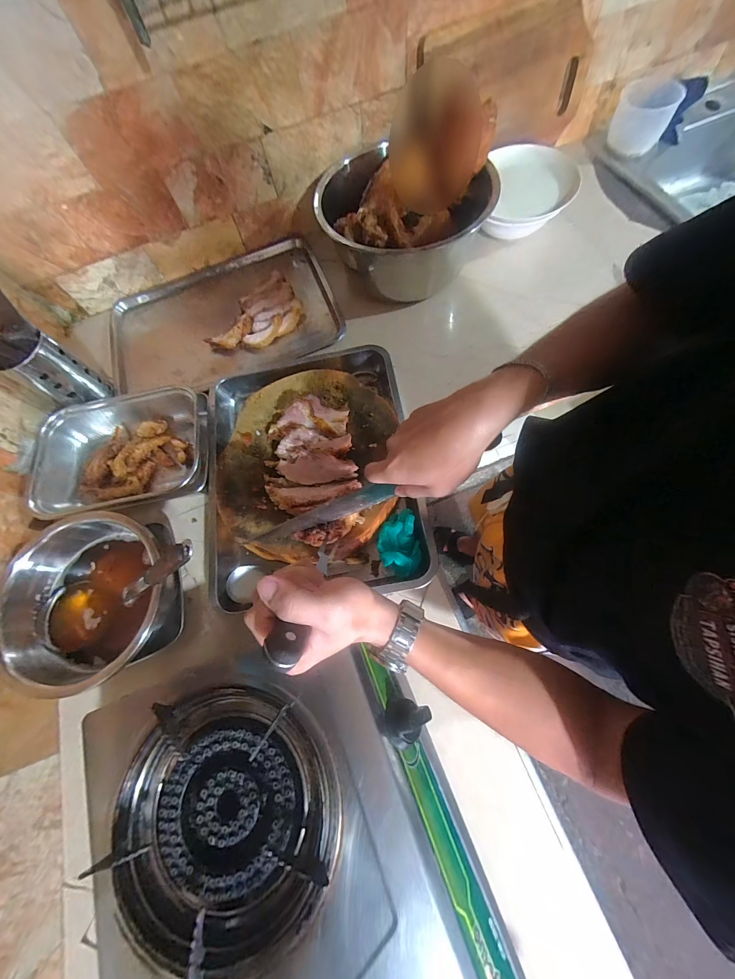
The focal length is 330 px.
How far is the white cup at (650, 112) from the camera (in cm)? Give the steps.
Edges: (664, 77), (618, 155)
Real size ≈ 19.8 cm
Size in pixels = sqrt((664 - 618)^2 + (155 - 77)^2) = 91 px
Distance = focal length * real size / size in pixels = 330 * 19.8 / 91 = 71.8 cm
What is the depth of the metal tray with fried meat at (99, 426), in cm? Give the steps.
Edges: (28, 474), (207, 440)
Real size ≈ 33.3 cm
Size in pixels = sqrt((207 - 28)^2 + (474 - 440)^2) = 182 px
Distance = focal length * real size / size in pixels = 330 * 33.3 / 182 = 60.4 cm
